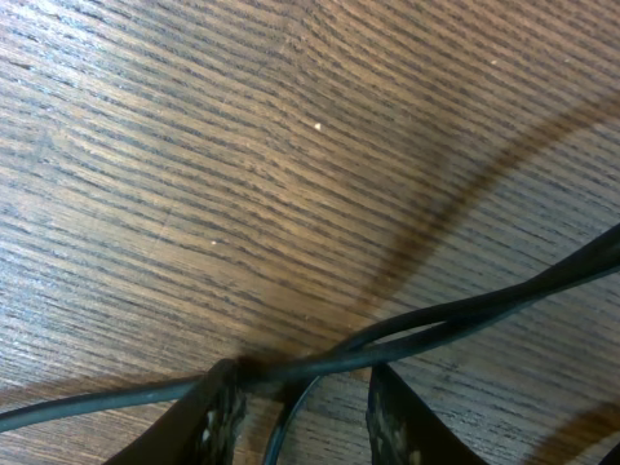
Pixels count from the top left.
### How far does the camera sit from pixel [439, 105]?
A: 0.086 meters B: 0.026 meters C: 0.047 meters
A

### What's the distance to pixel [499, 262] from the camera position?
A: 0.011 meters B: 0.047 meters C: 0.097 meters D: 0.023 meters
C

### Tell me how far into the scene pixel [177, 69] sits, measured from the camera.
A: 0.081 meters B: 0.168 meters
A

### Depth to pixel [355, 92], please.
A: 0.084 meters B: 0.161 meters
A

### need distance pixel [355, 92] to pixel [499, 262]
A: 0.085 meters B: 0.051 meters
B

